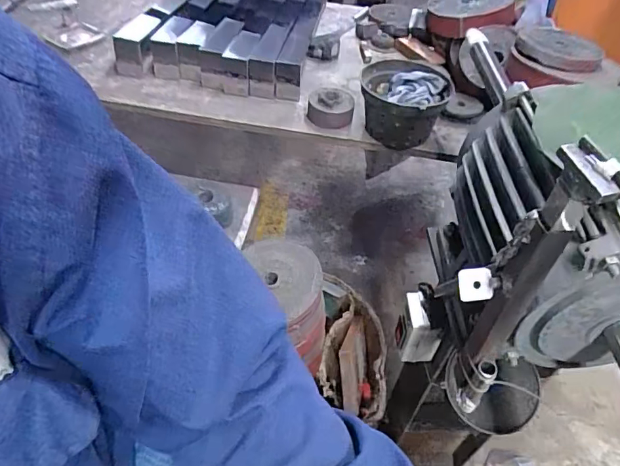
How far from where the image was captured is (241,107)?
100.1 centimetres

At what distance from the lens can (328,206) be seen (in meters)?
1.740

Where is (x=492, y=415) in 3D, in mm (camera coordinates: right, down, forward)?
(261, 261, 630)

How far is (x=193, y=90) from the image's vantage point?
100.1cm

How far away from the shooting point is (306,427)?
328 mm

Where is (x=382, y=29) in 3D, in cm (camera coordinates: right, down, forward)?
(20.2, -55.5, 127.8)

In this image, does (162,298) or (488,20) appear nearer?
(162,298)

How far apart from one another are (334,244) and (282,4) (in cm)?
78.0

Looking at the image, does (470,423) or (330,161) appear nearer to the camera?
(470,423)

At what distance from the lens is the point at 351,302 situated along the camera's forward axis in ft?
3.299

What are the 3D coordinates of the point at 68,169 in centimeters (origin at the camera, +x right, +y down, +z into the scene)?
(-10.1, -2.7, 20.9)

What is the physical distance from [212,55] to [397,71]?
0.374 metres

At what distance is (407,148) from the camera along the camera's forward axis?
0.905 m

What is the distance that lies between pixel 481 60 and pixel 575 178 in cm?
57.1

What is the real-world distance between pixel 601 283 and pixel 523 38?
2.188 feet

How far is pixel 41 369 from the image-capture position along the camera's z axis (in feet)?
0.835

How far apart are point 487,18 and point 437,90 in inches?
13.08

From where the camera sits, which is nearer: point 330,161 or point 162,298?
point 162,298

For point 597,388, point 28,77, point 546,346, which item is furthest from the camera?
point 597,388

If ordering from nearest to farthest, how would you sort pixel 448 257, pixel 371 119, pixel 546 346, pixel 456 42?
pixel 546 346
pixel 448 257
pixel 371 119
pixel 456 42

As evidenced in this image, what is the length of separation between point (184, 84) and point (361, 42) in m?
0.494

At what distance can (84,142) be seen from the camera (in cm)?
21.5

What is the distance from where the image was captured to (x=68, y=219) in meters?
0.208
